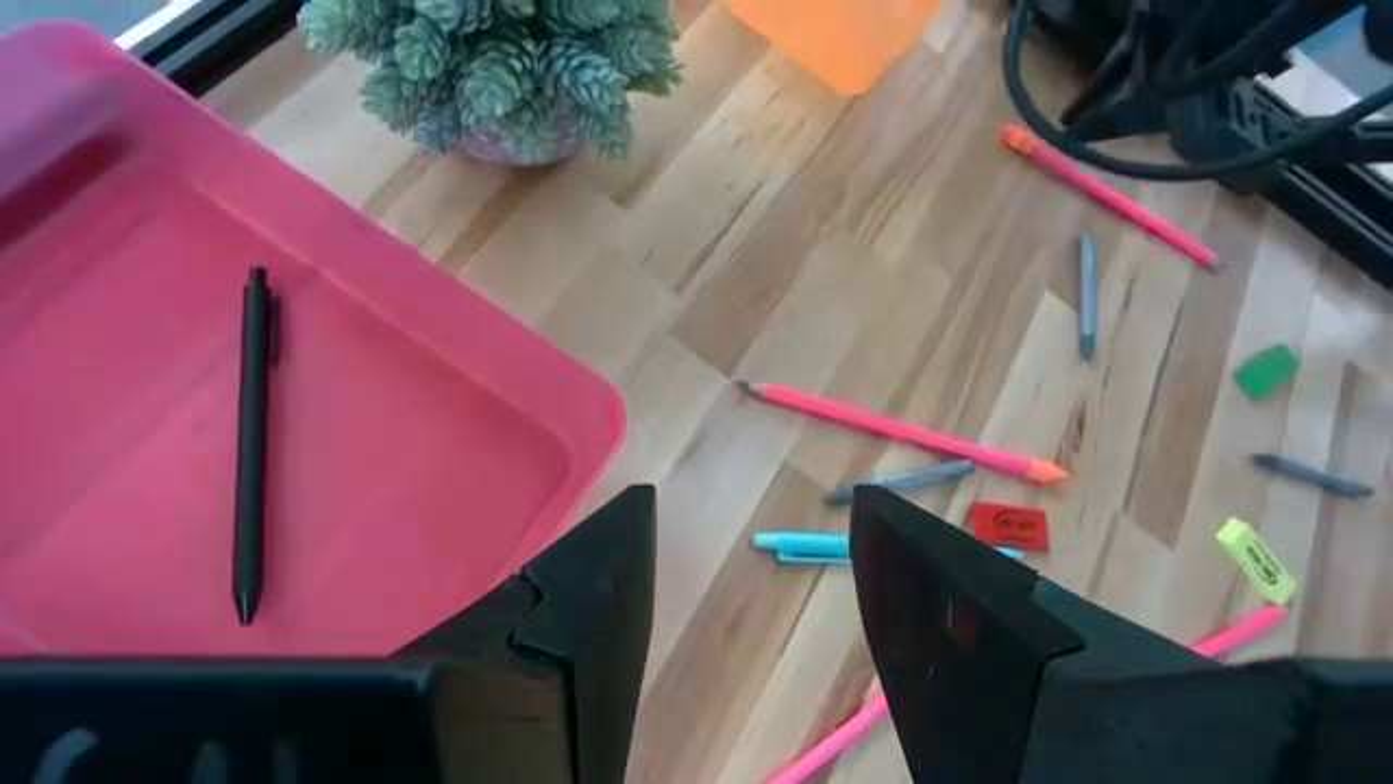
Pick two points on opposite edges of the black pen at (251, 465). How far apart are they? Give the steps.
Actual size ≈ 14.5 cm
Opposite edges: (244, 624), (261, 269)
Apparent size = sqrt((261 - 244)^2 + (624 - 269)^2) = 355 px
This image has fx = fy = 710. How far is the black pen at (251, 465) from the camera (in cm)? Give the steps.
Distance from the camera = focal length * actual size / apparent size = 710 * 14.5 / 355 = 29.0 cm
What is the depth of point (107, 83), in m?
0.271
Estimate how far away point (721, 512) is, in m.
0.330
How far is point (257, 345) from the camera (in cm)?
29.0
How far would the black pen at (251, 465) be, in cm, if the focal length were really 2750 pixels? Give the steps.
Distance from the camera = focal length * actual size / apparent size = 2750 * 14.5 / 355 = 112.3 cm
